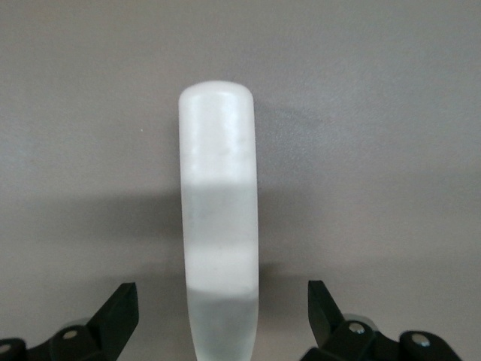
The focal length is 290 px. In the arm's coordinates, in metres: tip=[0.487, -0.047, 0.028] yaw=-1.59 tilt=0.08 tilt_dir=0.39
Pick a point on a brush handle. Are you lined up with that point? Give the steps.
Brush handle: pixel (218, 226)
Going straight down, the gripper lands at: (223, 287)
Offset right in the image ≈ -0.001 m
Offset up in the image ≈ 0.039 m
Image right, in the arm's axes = (cos(yaw), sin(yaw)) = (cos(-1.59), sin(-1.59)) = (-0.019, -1.000)
Image up, in the arm's axes = (-sin(yaw), cos(yaw)) = (1.000, -0.019)
Move = offset right × image right + offset up × image up = -0.001 × (-0.019, -1.000) + 0.039 × (1.000, -0.019) = (0.039, 0.000) m
New position = tip + move = (0.487, -0.047) + (0.039, 0.000) = (0.526, -0.047) m
Length of the move = √(0.039² + 0.000²) = 0.039 m
Lined up (within 0.02 m)? 0.039 ≥ 0.02, so no
